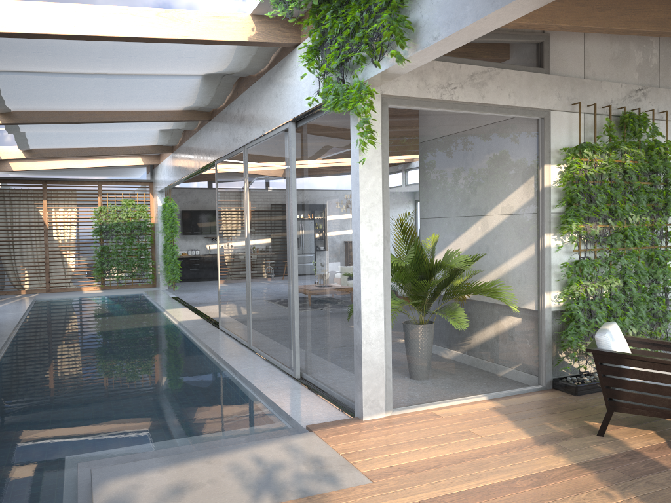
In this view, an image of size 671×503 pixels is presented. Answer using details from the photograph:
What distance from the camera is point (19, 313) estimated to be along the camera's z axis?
11.7 metres

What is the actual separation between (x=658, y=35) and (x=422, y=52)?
3.03m

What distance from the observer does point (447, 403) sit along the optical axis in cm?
508

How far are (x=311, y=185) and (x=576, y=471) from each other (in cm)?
348

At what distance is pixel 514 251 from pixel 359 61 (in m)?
2.26

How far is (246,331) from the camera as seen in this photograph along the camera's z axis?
798 cm

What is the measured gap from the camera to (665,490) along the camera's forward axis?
3.39 m

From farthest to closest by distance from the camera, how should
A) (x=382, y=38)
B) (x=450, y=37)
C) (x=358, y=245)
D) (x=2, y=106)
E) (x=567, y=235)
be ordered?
1. (x=2, y=106)
2. (x=567, y=235)
3. (x=358, y=245)
4. (x=382, y=38)
5. (x=450, y=37)

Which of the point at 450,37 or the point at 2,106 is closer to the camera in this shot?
the point at 450,37

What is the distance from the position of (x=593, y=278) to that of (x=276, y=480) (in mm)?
3571

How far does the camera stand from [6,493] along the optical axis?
12.2 feet

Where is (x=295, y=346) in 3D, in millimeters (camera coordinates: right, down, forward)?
(-428, 1006, 6177)

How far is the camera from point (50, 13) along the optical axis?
16.0 ft

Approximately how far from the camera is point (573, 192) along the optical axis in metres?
5.48

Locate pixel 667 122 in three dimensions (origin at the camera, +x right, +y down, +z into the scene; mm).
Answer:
(3401, -1326, 5954)

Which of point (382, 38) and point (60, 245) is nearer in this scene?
point (382, 38)

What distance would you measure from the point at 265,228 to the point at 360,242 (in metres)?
2.61

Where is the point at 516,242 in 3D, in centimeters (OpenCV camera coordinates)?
(167, -8, 539)

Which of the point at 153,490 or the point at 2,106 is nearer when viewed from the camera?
the point at 153,490

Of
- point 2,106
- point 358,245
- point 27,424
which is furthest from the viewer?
point 2,106

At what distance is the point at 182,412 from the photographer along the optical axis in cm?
532

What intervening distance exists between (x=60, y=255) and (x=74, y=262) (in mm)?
415

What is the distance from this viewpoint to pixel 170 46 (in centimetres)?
600
